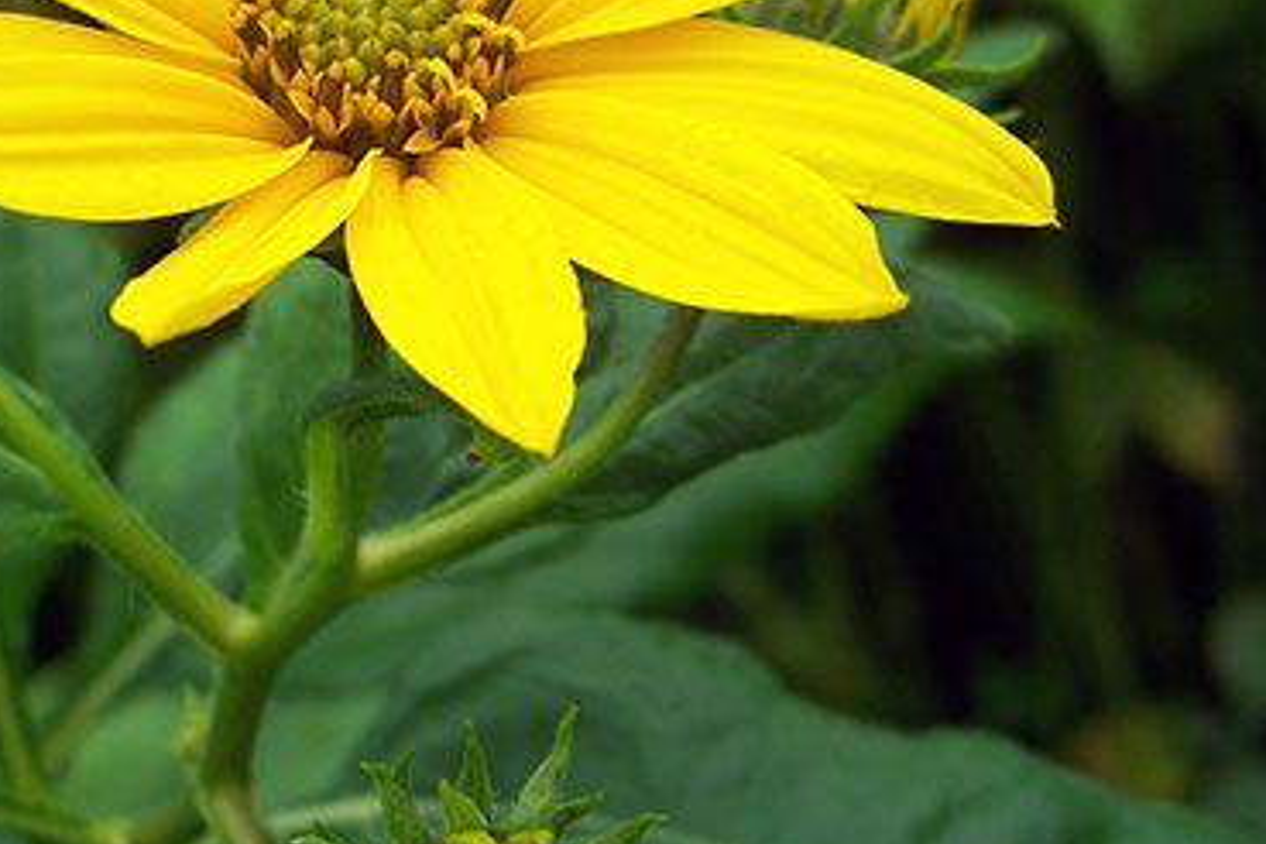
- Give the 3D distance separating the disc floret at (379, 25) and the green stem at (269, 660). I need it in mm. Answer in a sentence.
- My estimate is 43 mm.
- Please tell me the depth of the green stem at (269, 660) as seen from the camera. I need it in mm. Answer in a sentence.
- The green stem at (269, 660) sits about 297 mm away.
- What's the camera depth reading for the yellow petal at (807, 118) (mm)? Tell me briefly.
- Approximately 261 mm.
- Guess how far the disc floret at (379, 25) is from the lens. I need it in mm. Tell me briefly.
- 283 mm, roughly.
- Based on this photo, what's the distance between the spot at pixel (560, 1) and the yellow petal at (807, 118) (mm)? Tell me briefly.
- Estimated: 23 mm.
